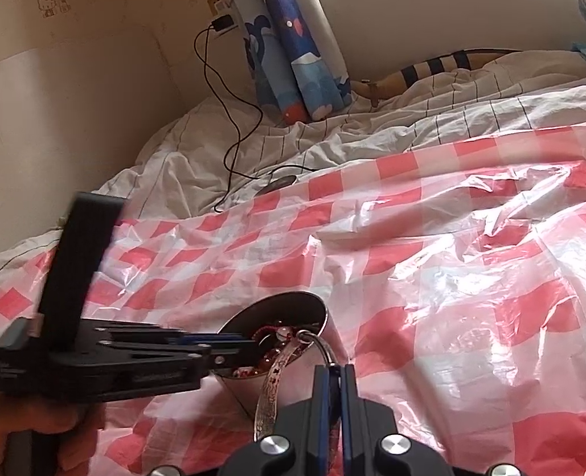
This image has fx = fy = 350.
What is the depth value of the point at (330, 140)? ~72.7 cm.
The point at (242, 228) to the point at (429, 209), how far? ~30.3 cm.
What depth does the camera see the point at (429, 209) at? ~36.3 cm.
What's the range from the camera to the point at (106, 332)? ~18.1 cm.
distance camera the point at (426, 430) ~16.7 cm.
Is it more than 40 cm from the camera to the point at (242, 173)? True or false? True.
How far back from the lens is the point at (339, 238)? ~38.1 cm.
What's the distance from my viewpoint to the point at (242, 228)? ~56.2 cm.
